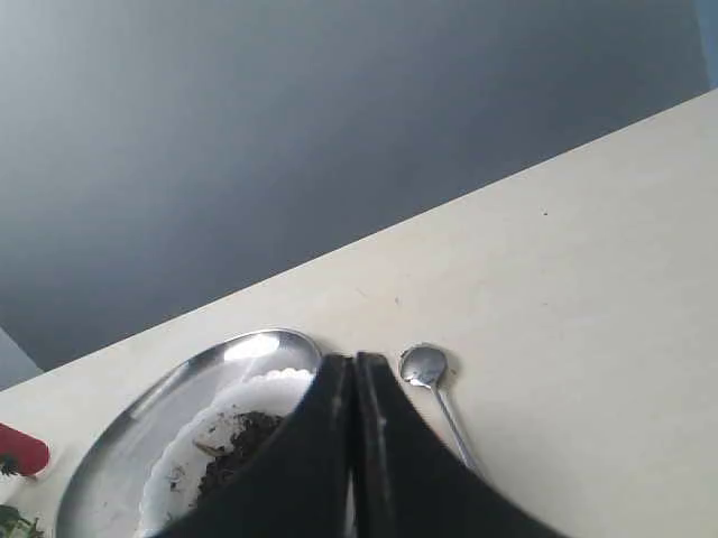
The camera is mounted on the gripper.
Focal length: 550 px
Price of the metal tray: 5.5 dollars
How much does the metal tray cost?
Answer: The metal tray costs 5.5 dollars.
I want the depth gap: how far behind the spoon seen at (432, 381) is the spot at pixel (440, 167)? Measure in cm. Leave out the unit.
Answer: 55.4
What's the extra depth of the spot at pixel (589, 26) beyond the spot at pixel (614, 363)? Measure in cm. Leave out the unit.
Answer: 49.6
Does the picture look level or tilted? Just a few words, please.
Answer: Tilted, with the table edge slanting
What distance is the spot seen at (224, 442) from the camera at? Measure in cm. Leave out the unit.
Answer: 37.5
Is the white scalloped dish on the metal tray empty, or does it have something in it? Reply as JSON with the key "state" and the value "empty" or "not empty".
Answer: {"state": "not empty"}
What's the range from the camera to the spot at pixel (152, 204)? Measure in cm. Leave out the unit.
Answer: 100.9
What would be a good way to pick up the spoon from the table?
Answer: Grip it by its thin handle and lift it gently off the table.
